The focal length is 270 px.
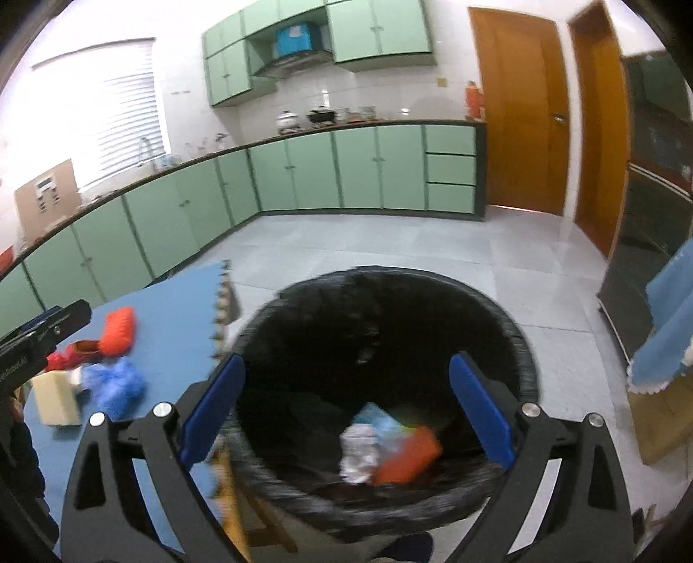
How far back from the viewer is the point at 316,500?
0.138 meters

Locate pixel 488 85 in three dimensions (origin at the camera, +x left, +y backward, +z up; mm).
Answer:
(-1197, -1559, 1698)

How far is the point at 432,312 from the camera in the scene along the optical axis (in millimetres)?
361

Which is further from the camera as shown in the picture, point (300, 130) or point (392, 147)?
point (300, 130)

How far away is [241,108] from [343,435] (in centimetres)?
334.9

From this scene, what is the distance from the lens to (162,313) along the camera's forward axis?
0.393m

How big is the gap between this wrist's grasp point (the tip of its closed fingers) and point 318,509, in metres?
0.119

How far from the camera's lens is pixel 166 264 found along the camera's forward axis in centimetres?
165.4

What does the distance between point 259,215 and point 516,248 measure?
7.698 ft

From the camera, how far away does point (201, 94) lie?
6.433 feet

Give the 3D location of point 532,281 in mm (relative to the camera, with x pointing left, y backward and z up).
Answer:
(-958, -1142, 14)

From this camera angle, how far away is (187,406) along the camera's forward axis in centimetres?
6.7

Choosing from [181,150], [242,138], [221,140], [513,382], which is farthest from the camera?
[242,138]

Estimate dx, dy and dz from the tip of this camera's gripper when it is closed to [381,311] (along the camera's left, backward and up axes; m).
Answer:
(-0.048, -0.265, -0.005)

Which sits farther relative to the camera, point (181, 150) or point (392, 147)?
point (181, 150)

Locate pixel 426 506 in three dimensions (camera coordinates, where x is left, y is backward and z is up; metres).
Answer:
(-0.052, -0.124, -0.147)

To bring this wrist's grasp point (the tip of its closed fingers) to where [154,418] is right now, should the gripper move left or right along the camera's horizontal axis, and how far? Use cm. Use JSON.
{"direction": "left", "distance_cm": 5.9}

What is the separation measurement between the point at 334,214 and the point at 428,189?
85.0cm

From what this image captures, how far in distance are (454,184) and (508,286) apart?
3.153 ft

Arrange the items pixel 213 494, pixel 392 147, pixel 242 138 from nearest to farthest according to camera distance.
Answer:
1. pixel 213 494
2. pixel 392 147
3. pixel 242 138

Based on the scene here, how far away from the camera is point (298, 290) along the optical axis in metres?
0.362

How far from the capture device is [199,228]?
1.888 meters

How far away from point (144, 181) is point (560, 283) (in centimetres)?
265.8

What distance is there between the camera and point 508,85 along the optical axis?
1477mm

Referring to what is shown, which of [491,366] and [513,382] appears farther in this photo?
[491,366]

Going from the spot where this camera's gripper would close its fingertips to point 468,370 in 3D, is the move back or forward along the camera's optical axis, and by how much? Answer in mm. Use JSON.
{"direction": "back", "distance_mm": 39}

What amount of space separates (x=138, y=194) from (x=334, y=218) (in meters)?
1.581
